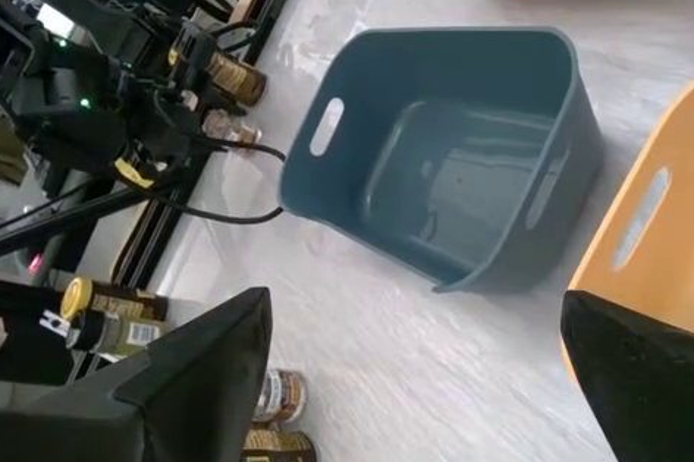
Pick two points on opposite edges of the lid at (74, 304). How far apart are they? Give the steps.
Actual size: about 5.0 cm
Endpoints: (69, 320), (83, 278)
Apparent size = sqrt((83 - 69)^2 + (320 - 278)^2) = 44 px
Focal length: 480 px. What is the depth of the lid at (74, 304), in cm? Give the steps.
Depth = focal length * actual size / apparent size = 480 * 5.0 / 44 = 54.5 cm
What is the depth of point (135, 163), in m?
0.456
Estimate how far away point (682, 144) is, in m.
0.192
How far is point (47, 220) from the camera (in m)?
0.575
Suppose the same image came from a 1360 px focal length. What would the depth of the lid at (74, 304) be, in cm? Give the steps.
Depth = focal length * actual size / apparent size = 1360 * 5.0 / 44 = 154.5 cm
